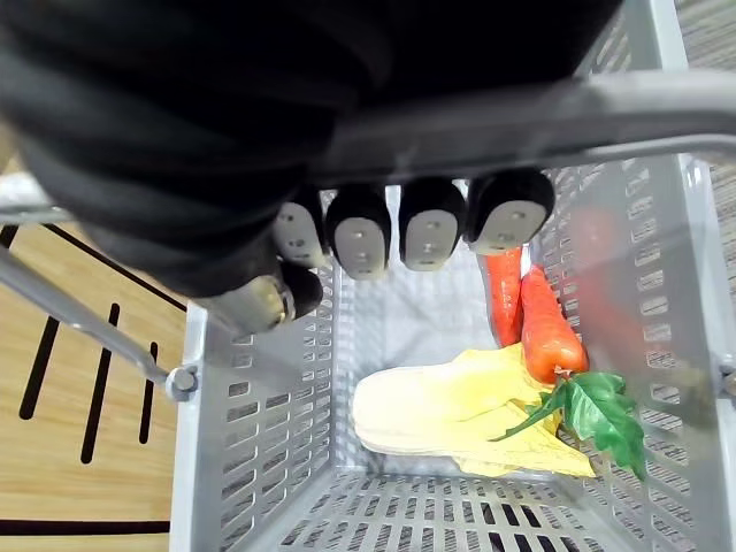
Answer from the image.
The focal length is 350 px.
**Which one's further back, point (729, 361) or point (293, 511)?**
Point (293, 511)

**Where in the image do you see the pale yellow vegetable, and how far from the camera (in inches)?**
(459, 409), 11.9in

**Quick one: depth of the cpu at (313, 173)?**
Not in this picture

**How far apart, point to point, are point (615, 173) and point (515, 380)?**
6.8in

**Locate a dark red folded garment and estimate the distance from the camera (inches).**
Not in the image

